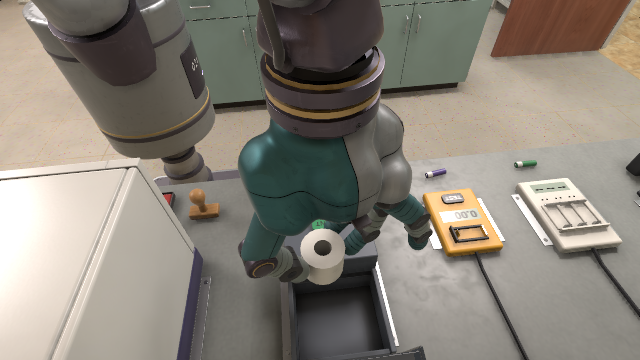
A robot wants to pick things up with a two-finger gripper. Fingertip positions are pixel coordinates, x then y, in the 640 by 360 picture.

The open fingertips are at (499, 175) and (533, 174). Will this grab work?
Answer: No

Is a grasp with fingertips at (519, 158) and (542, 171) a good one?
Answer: Yes

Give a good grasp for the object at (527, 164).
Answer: [[509, 166], [543, 165]]

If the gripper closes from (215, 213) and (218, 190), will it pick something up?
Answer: No

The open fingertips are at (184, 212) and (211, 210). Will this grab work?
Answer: No

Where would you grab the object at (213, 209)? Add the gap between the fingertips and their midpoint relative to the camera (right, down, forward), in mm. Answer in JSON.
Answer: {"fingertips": [[182, 205], [217, 199]], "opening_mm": 72, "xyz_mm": [-248, 46, 661]}

